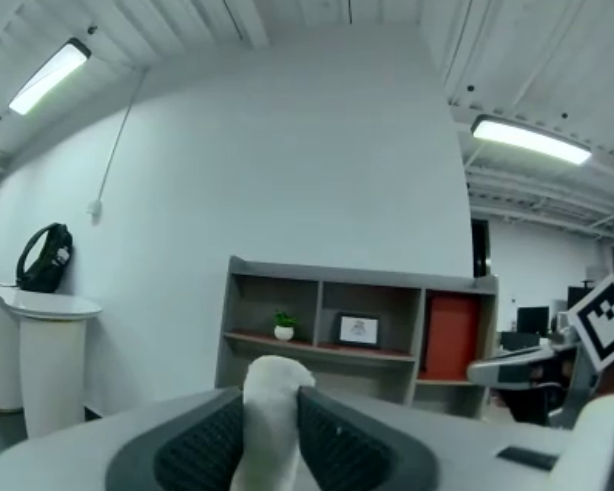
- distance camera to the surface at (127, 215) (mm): 1067
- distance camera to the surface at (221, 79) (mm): 1216
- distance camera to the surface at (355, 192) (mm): 926
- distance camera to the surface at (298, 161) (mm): 991
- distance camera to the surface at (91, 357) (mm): 880
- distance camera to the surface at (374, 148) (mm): 965
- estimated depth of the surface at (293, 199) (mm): 949
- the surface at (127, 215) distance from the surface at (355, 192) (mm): 1189
